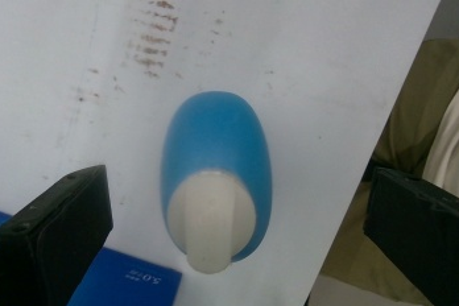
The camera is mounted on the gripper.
Which border of the frame, left or right, lies furthest from the blue box at [127, 286]? -> Right.
If the camera swivels sideways, in which direction, right or left, is the blue box at [127, 286] lost before it is ever centred? -> Right.
